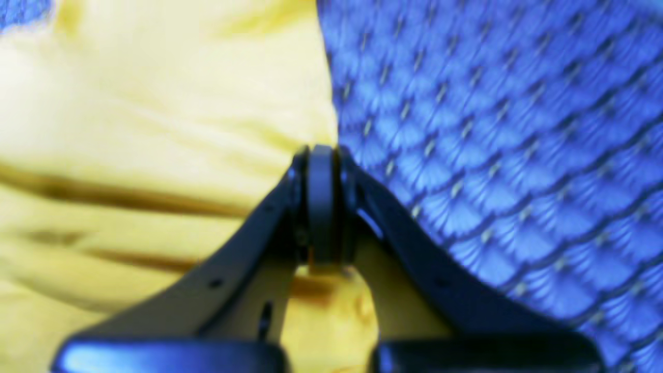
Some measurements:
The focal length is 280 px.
Depth to the surface at (542, 285), please. In cm, please.
about 14.1 cm
depth of the surface at (135, 43)
In cm, please.
about 19.3 cm
Who's farther from the camera here, the surface at (599, 154) or the surface at (596, 319)?
the surface at (599, 154)
Calculate the distance from the surface at (135, 43) to the surface at (620, 285). In cm, please.
about 32.0 cm
Is the surface at (391, 88) more distant from the camera than 34 cm? True or false?
false
Please report the distance between the lens and the surface at (622, 241). In cm, please.
about 14.7 cm
Give the depth of the surface at (620, 285) relative to the camera. In cm, please.
about 13.9 cm
distance the surface at (599, 154) and the surface at (596, 319)
In cm, please.
about 9.3 cm
